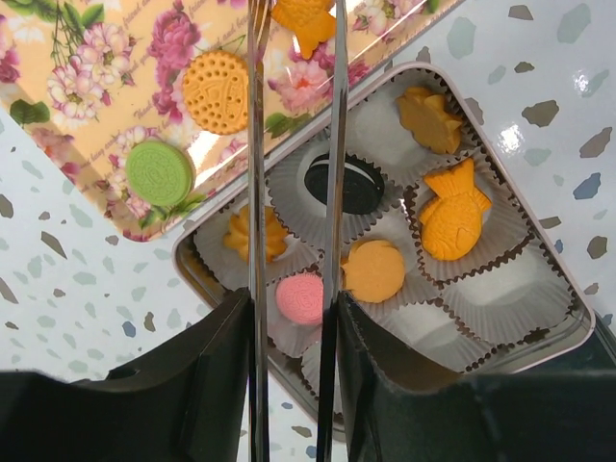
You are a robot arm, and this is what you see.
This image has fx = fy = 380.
[request] Guess how far the point at (x=29, y=123) is from the lens. Report lengths in cm. Tell me briefly.
[reply] Roughly 25 centimetres from the viewpoint.
[request] What is the depth value of the point at (x=206, y=444)? Report lengths in cm. Tell me briefly.
[reply] Close to 8 centimetres.
[request] Tell me whether the point at (x=225, y=402) is closer to the camera than the point at (x=550, y=138). Answer yes or no.
[reply] Yes
[request] I want to know how far the point at (x=186, y=130) is from the camera. Report lengths in cm. Tell me briefly.
[reply] Estimated at 25 centimetres.
[request] The point at (x=225, y=402) to the point at (x=186, y=130), how far? Report lengths in cm. Tell me briefly.
[reply] Approximately 20 centimetres.
[request] Kindly provide the distance between the point at (x=29, y=123) and the point at (x=509, y=262). Report lengths in cm. Tell me briefly.
[reply] approx 33 centimetres
[request] distance camera the point at (x=509, y=262)
Report lengths in cm. Tell me briefly.
[reply] It's 25 centimetres away.
[request] So how far away from us is the point at (x=370, y=217) in this picture? Report lengths in cm. Tell me briefly.
[reply] Looks like 23 centimetres.
